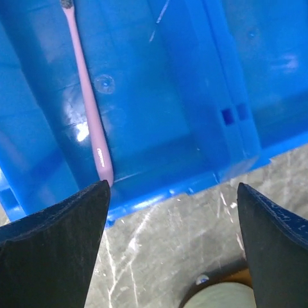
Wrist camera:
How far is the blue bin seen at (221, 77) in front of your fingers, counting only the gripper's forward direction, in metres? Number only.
0.064

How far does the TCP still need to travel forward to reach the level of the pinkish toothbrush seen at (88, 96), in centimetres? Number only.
12.1

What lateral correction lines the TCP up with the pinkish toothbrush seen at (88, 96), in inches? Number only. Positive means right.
-3.3

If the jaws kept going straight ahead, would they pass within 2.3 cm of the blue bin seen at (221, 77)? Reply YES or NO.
NO

